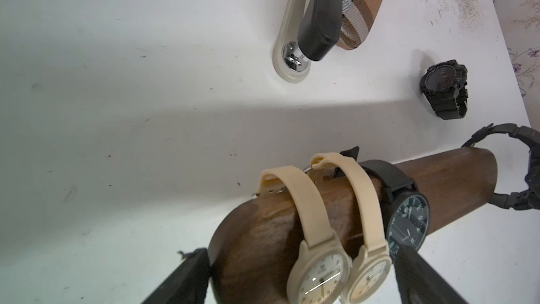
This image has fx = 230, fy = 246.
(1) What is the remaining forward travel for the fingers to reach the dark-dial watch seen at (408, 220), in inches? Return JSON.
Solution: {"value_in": 1.3}
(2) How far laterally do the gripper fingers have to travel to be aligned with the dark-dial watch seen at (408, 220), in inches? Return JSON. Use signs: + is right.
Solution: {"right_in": 2.3}
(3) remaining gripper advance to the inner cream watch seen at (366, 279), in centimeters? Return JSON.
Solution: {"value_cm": 1.0}
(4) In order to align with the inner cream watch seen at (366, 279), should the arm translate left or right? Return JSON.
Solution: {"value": "right"}
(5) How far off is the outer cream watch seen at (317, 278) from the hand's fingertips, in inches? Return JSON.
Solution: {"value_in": 0.5}
